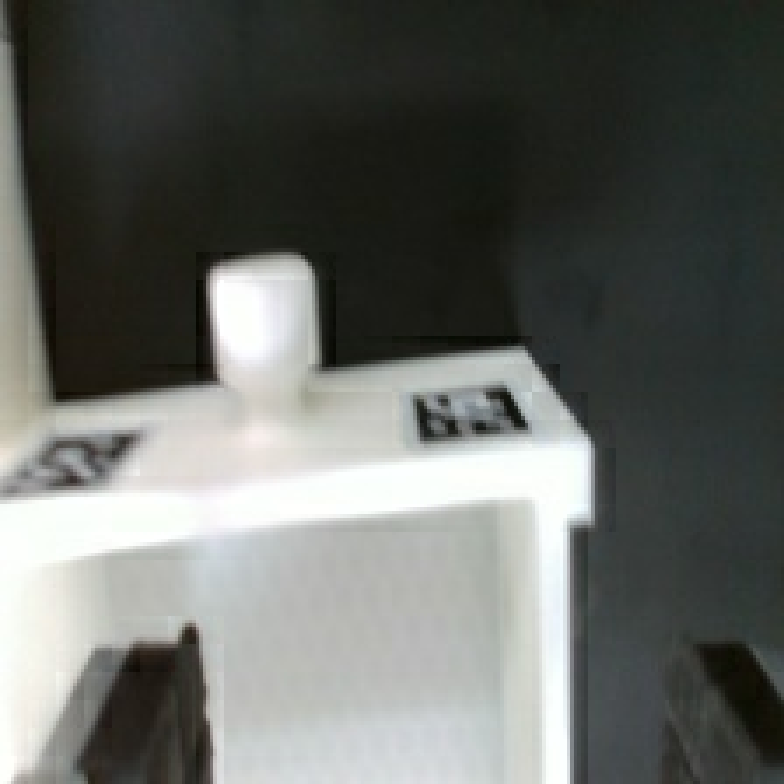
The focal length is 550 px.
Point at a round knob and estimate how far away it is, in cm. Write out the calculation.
Position in the image: (264, 323)
Edges: (210, 337), (315, 331)
Size in pixels = sqrt((315 - 210)^2 + (337 - 331)^2) = 105 px
Actual size: about 1.9 cm
Depth = focal length * actual size / size in pixels = 550 * 1.9 / 105 = 10.0 cm
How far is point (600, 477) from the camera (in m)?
0.141
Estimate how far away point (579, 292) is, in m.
0.133
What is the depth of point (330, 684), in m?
0.146
